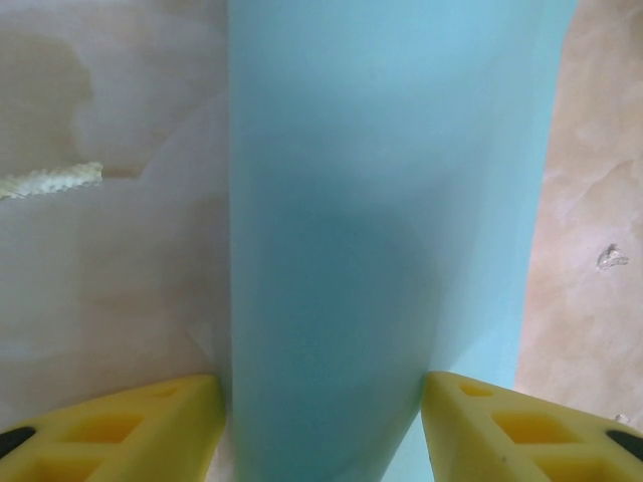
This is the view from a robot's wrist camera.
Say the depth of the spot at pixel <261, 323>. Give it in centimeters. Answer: Roughly 8.6 centimeters.
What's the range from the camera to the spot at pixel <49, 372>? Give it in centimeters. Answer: 7.8 centimeters.
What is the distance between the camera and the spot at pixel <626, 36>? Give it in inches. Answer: Roughly 4.1 inches from the viewpoint.
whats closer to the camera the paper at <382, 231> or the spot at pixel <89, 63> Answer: Going with the spot at pixel <89, 63>.
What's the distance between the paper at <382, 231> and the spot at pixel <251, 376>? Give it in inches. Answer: About 1.7 inches, straight-line.
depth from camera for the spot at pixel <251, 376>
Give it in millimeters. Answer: About 89 millimeters.
